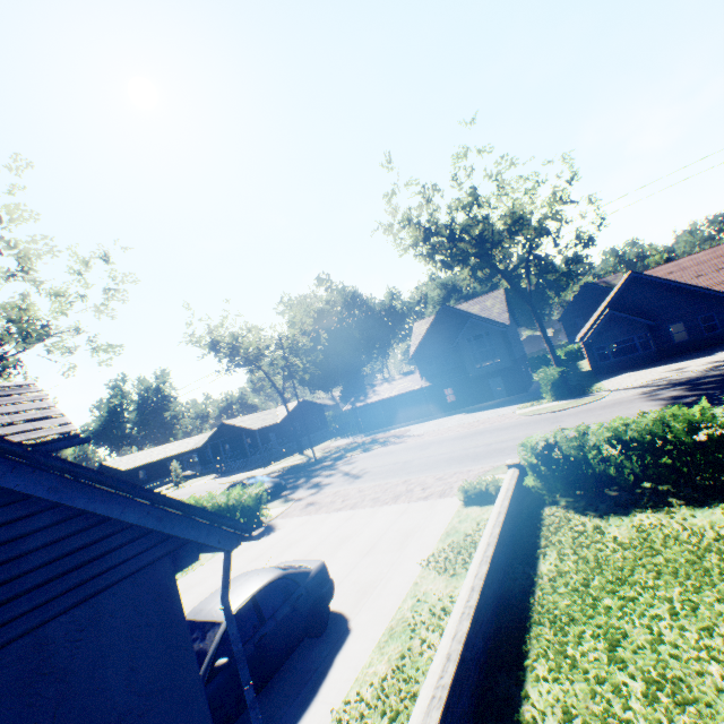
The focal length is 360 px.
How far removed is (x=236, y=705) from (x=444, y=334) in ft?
119

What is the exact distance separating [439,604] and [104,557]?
645 centimetres

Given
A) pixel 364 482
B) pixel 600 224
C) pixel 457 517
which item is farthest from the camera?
pixel 600 224

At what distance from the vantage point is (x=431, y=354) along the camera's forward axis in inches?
1580

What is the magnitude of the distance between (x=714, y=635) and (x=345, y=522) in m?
11.1

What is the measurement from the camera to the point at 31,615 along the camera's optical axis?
3201 millimetres

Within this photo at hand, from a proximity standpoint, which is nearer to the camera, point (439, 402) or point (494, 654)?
point (494, 654)

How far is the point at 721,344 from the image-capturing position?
93.2 ft

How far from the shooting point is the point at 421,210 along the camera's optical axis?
2594 centimetres

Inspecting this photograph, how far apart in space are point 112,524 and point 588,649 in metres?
6.72

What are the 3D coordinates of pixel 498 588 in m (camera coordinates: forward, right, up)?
(7.13, 2.69, -4.47)

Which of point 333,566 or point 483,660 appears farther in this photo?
point 333,566

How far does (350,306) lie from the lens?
7019cm

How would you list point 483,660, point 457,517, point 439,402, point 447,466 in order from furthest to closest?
point 439,402, point 447,466, point 457,517, point 483,660

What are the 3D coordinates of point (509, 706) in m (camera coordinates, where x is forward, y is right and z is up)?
(4.91, 2.00, -4.67)

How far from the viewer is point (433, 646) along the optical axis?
642 centimetres

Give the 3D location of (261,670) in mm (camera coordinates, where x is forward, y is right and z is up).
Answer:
(6379, -1764, -5432)

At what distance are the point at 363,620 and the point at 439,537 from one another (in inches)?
139

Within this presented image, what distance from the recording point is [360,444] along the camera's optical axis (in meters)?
36.0

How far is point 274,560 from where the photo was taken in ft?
41.5

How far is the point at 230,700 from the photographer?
19.0 feet

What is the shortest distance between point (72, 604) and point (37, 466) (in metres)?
1.43
